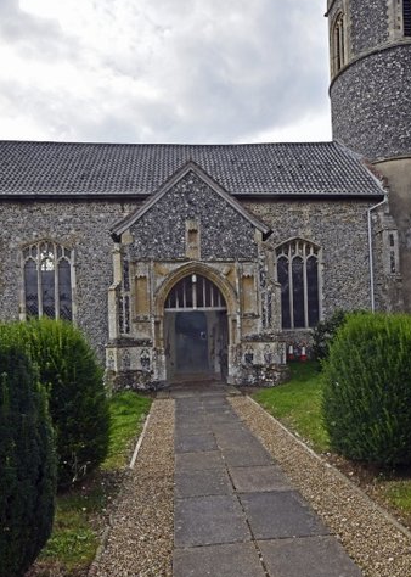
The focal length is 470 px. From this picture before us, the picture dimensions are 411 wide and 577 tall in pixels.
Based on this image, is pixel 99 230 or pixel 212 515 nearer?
pixel 212 515

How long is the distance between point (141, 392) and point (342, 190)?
12.7 metres

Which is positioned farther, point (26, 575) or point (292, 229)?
point (292, 229)

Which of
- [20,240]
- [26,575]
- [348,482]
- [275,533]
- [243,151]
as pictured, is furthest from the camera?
[243,151]

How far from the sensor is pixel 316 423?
10098mm

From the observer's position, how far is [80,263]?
20.3 meters

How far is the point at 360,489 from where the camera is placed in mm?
6288

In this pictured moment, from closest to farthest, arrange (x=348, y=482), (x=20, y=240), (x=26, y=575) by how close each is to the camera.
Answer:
(x=26, y=575), (x=348, y=482), (x=20, y=240)

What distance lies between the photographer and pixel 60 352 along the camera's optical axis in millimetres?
6778

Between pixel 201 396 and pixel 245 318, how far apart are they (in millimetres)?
3212

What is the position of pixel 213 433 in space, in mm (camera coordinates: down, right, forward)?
(3072, 164, 9828)

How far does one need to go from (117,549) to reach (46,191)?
58.5 ft

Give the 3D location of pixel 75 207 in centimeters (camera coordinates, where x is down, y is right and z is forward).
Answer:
(-350, -563, 2042)

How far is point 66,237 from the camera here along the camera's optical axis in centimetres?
2027

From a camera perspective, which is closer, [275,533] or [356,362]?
[275,533]

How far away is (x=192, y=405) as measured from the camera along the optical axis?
13237mm

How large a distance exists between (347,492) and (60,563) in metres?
3.72

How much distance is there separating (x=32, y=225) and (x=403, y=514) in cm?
1846

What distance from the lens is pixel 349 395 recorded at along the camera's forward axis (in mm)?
7035

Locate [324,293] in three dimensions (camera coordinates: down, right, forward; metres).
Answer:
(0.25, 5.31, 21.00)

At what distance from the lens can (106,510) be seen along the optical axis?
588cm

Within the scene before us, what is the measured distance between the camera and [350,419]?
698 centimetres

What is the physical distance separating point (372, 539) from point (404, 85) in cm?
2280
